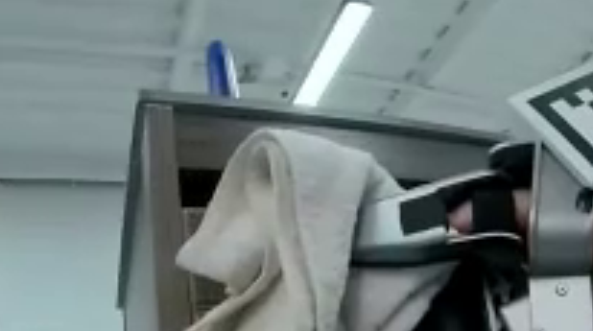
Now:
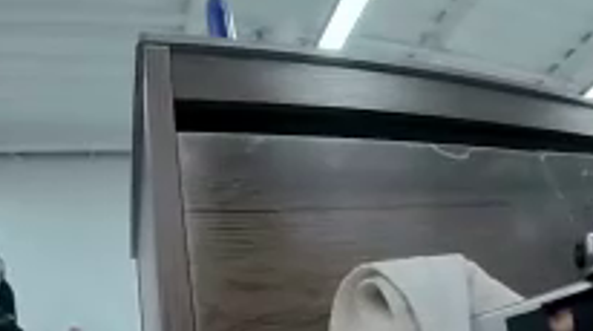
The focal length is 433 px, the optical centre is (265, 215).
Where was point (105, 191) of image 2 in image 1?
[85, 224]
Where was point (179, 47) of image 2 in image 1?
[182, 107]
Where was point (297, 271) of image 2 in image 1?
out of view
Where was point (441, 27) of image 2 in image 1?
[426, 64]
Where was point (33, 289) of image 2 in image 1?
[11, 322]
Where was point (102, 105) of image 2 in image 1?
[85, 134]
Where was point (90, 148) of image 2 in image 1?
[72, 177]
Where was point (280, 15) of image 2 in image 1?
[268, 50]
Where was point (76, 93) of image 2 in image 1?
[60, 122]
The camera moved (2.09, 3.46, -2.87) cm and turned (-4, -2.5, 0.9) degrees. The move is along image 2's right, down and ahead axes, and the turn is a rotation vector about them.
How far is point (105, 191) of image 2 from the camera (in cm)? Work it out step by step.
In image 1: (85, 224)
Lens distortion: too large to triangulate
Estimated depth ≈ 361.2 cm
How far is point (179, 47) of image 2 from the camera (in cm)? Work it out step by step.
In image 1: (182, 107)
Lens distortion: too large to triangulate
Estimated depth ≈ 33.0 cm
